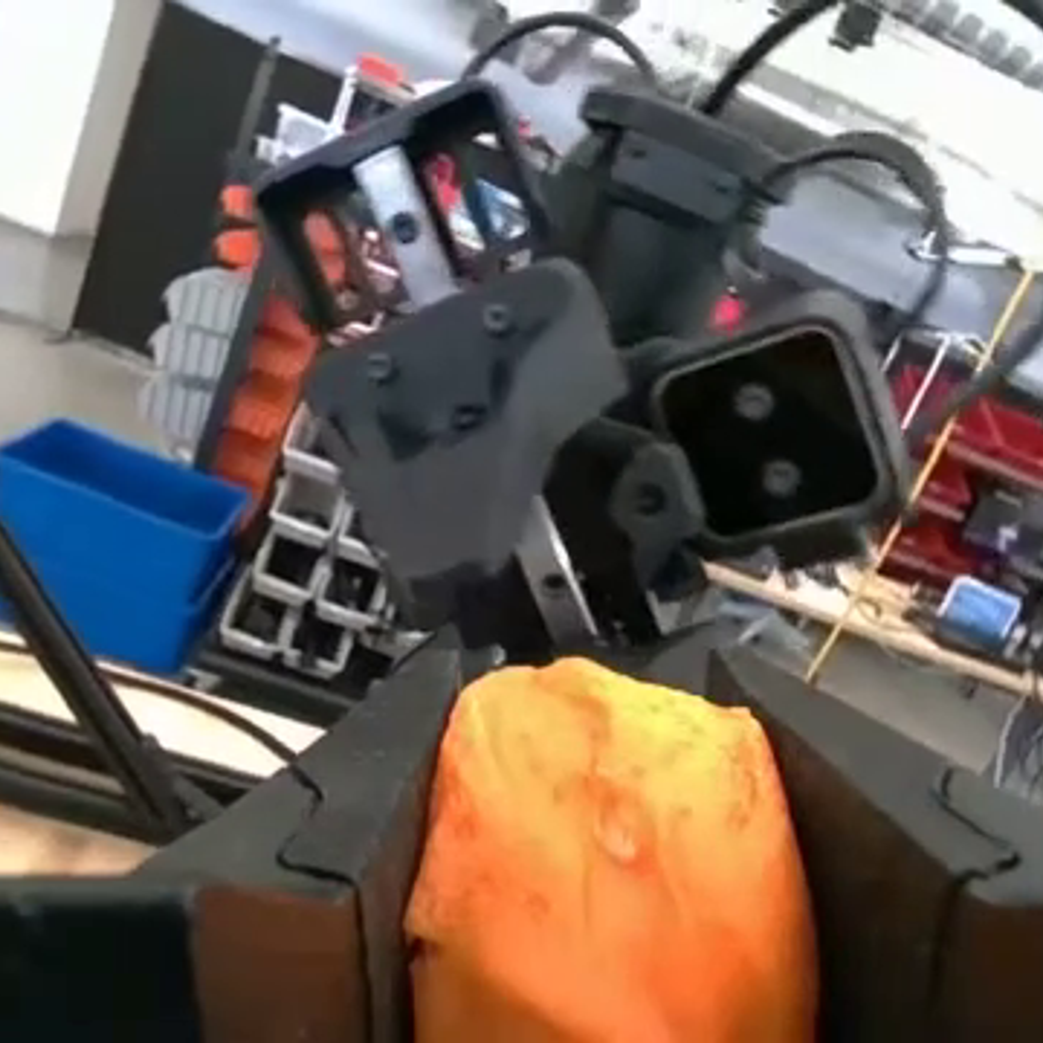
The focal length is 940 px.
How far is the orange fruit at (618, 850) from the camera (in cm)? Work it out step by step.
True size ≈ 3.1 cm
Edges: (424, 850), (798, 850)
Size in the image = 798 − 424 = 374 px
Distance = focal length × true size ÷ size in the image = 940 × 3.1 ÷ 374 = 7.8 cm
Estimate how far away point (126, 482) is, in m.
2.309
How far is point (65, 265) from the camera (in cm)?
465.7
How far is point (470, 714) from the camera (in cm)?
8.5
